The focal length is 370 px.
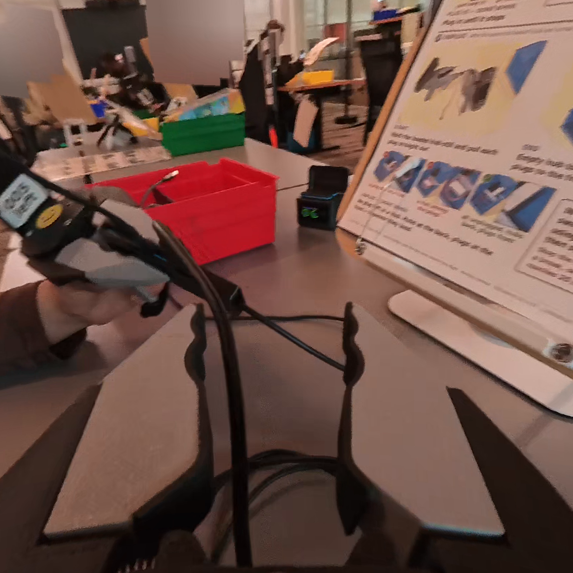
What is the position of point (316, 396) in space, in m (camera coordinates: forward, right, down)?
(0.330, 0.026, 0.103)

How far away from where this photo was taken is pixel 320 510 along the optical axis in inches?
9.32

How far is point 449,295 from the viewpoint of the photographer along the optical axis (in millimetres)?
292

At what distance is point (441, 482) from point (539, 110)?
0.316 metres

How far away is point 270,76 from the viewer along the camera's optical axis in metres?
1.959

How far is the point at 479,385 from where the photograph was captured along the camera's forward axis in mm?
330

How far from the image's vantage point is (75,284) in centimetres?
32.8

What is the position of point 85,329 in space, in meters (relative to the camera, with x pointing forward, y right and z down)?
(0.428, -0.236, 0.054)

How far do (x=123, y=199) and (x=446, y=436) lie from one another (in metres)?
0.290

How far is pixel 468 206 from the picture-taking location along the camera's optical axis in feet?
1.046

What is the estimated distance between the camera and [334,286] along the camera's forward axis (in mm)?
501

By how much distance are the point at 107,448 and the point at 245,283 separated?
1.497 ft

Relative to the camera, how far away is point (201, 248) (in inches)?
22.17

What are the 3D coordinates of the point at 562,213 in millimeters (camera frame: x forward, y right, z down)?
(266, 183, -45)

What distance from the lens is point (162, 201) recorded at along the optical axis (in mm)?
644
